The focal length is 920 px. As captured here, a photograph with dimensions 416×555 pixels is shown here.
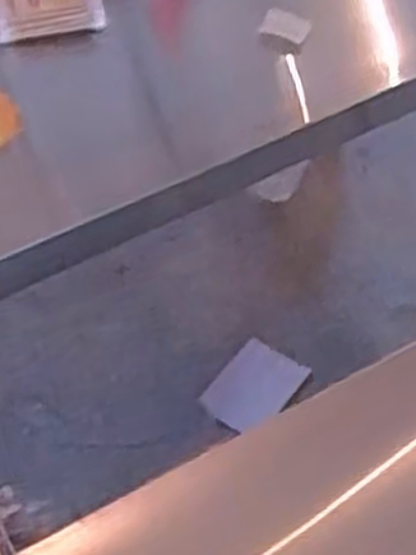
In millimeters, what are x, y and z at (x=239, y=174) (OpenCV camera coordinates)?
(20, -63, 573)

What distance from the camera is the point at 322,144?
600mm

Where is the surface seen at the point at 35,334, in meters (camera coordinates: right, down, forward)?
(-0.196, 0.066, 1.081)

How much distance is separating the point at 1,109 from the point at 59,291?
1.760 ft

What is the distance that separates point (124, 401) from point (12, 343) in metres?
0.141

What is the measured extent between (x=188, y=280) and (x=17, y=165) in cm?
64.3

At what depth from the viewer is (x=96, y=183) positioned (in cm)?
56.2

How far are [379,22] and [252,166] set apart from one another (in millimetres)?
182

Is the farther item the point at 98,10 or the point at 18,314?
the point at 18,314

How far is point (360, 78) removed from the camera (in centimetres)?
66.7

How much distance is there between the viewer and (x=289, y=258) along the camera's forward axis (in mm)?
1223

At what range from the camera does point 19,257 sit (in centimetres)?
52.3

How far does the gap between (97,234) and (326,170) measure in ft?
2.390

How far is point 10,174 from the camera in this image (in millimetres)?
567

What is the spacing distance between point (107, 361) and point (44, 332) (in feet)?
0.264

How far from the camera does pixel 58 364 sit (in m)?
1.073

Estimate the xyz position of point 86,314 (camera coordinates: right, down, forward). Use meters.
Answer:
(-0.146, 0.045, 1.133)

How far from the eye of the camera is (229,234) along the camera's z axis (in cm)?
123.7

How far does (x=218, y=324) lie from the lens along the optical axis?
3.863ft
